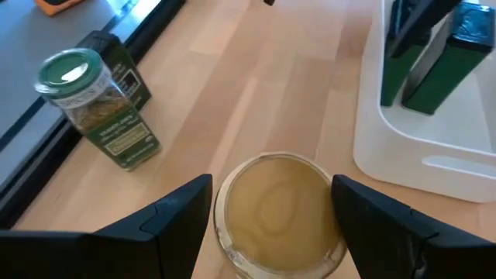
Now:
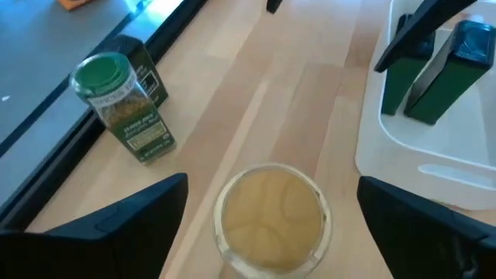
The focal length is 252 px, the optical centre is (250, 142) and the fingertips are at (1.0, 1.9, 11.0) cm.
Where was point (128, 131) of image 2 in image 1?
[104, 135]
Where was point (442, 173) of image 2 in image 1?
[447, 164]
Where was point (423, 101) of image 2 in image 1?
[421, 89]
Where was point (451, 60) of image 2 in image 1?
[450, 43]
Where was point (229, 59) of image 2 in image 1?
[216, 55]
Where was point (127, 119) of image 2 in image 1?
[103, 122]
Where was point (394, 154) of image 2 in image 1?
[396, 146]
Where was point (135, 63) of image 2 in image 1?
[110, 60]
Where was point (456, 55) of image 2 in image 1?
[456, 38]
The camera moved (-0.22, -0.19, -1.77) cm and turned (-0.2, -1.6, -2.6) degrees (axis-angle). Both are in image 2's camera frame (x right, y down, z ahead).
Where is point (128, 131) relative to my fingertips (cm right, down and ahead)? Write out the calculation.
Match in image 1: (104, 135)
Lens distortion: small
Without the rotation = (104, 135) rotated by (0.2, 1.6, 2.6) degrees = (114, 128)
Shift in x = 114 − 128 = -14 px
Pixels from centre = 114 − 250 = -136 px
Depth = (focal length × move right − pixels from centre × move ahead) / shift = (252 × (-0.22) − (-136) × (-1.77)) / (-14) = (-55.44 − 240.72) / (-14) = -296.16 / (-14) = 21.2 cm
Right of the camera = (x − centre x) × depth / focal length = (128 − 250) × 21.2 / 252 = -10.3 cm
Down from the camera = (y − centre y) × depth / focal length = (131 − 142) × 21.2 / 252 = -0.9 cm
From the fingertips = (right, down, depth) − fingertips = (-10.3, -0.9, 21.2) − (1.0, 1.9, 11.0) = (-11.3, -2.8, 10.2) cm
Between the fingers? no
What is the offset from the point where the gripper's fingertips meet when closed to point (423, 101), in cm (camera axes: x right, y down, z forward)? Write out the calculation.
Match in image 1: (421, 89)
Lens distortion: small
Without the rotation = (421, 89) rotated by (0.2, 1.6, 2.6) degrees = (434, 95)
Shift in x = 434 − 423 = 11 px
Pixels from centre = 434 − 250 = 184 px
Depth = (focal length × move right − pixels from centre × move ahead) / shift = (252 × (-0.22) − 184 × (-1.77)) / 11 = (-55.44 − (-325.68)) / 11 = 270.24 / 11 = 24.6 cm
Right of the camera ≈ 17.1 cm
Down from the camera ≈ -4.1 cm
From the fingertips = (right, down, depth) − fingertips = (17.1, -4.1, 24.6) − (1.0, 1.9, 11.0) = (16.1, -6.0, 13.6) cm
Between the fingers? no
